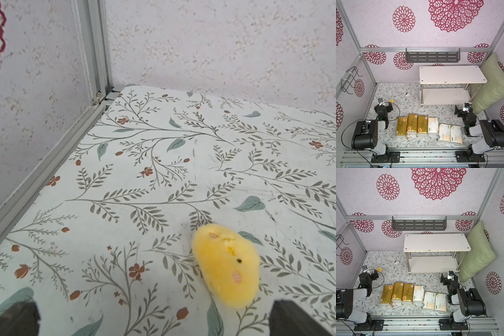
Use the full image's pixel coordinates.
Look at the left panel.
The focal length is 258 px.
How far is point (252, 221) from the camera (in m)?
0.249
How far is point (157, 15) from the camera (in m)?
0.413
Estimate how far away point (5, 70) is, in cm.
30.1
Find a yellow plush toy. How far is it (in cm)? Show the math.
Position in the image: (226, 265)
Endpoints: (203, 276), (256, 251)
Span in pixels = sqrt((256 - 203)**2 + (276 - 251)**2) = 59 px
Physical span ~ 4.5 cm
Depth = focal length * physical span / span in pixels = 258 * 4.5 / 59 = 19.7 cm
